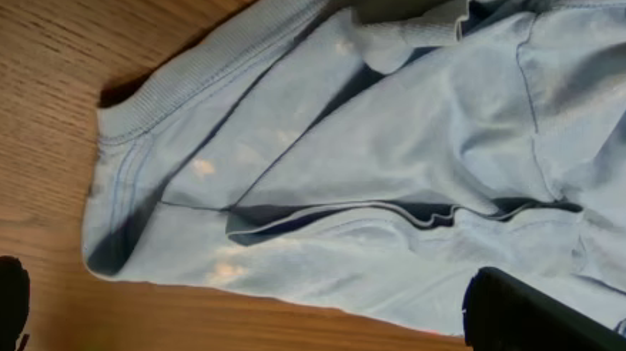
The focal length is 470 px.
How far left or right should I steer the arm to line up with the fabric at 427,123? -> 8.1cm to the right
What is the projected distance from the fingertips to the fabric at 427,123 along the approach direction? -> 11.7cm
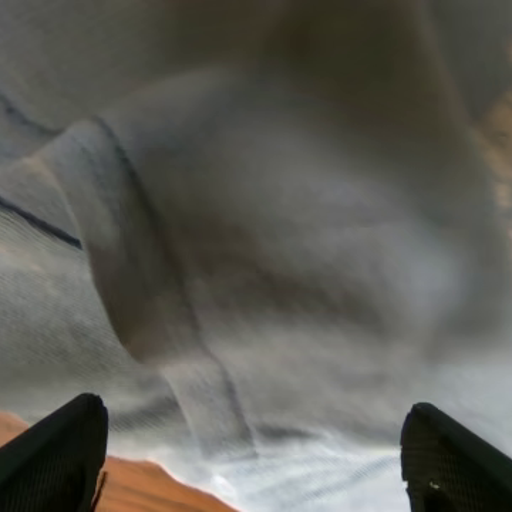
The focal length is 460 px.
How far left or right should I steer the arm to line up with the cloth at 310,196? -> 1.1cm to the right
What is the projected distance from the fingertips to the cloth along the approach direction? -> 1.6cm
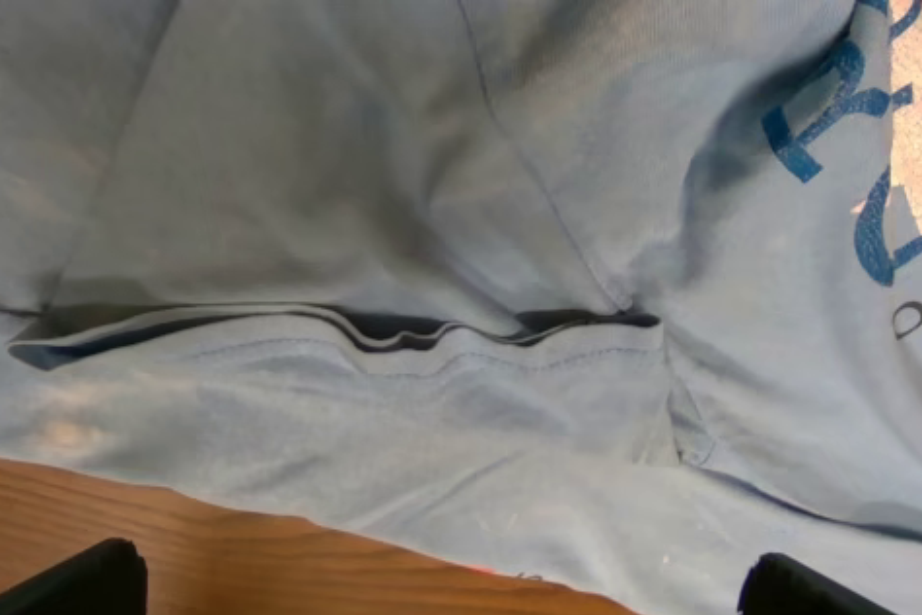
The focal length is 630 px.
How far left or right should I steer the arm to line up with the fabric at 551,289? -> 3.3cm to the right
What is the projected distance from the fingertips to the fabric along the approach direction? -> 11.7cm
